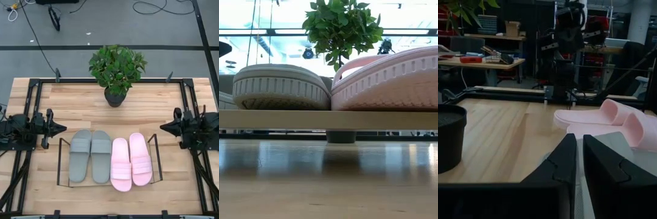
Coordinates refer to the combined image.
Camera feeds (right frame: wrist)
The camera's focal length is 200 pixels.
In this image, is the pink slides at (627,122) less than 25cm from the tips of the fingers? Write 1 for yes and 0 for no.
0

